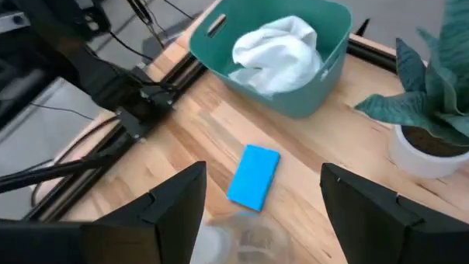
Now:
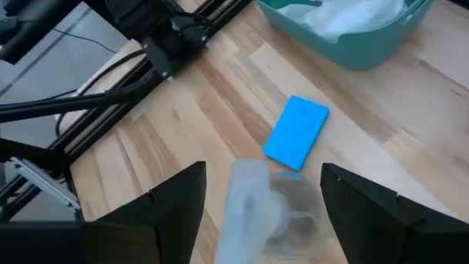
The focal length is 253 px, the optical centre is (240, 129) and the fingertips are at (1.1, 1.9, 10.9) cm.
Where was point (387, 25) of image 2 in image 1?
[308, 82]
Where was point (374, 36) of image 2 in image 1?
[298, 92]
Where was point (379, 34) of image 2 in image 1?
[302, 91]
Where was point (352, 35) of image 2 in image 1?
[281, 94]
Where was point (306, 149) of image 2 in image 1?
[263, 190]
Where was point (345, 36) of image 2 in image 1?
[277, 94]
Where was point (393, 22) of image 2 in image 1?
[312, 80]
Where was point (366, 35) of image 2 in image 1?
[294, 92]
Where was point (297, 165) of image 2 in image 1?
[257, 205]
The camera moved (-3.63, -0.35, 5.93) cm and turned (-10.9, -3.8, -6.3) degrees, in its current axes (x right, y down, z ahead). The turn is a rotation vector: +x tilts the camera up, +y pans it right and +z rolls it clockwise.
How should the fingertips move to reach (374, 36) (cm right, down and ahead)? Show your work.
In image 1: (298, 92)
Lens distortion: small
With the camera's turn undone = (298, 92) rotated by (10.9, 3.8, 6.3) degrees = (326, 48)
Parallax in x = 326 − 374 = -48 px
Pixels from centre = 326 − 240 = 86 px
Depth = (focal length × move right − pixels from centre × move ahead) / parallax = (253 × (-3.63) − 86 × 5.93) / (-48) = (-918.39 − 509.98) / (-48) = -1428.37 / (-48) = 29.8 cm
Right of the camera ≈ 16.0 cm
Down from the camera ≈ -11.1 cm
Offset = (right, down, depth) − fingertips = (16.0, -11.1, 29.8) − (1.1, 1.9, 10.9) = (14.9, -13.0, 18.9) cm
Would the fingertips close on that exact spot? no
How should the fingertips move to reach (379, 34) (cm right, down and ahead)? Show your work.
In image 1: (302, 91)
Lens distortion: small
With the camera's turn undone = (302, 91) rotated by (10.9, 3.8, 6.3) degrees = (330, 47)
Parallax in x = 330 − 379 = -49 px
Pixels from centre = 330 − 240 = 90 px
Depth = (focal length × move right − pixels from centre × move ahead) / parallax = (253 × (-3.63) − 90 × 5.93) / (-49) = (-918.39 − 533.7) / (-49) = -1452.09 / (-49) = 29.6 cm
Right of the camera ≈ 16.4 cm
Down from the camera ≈ -11.3 cm
Offset = (right, down, depth) − fingertips = (16.4, -11.3, 29.6) − (1.1, 1.9, 10.9) = (15.3, -13.2, 18.7) cm
Would the fingertips close on that exact spot? no
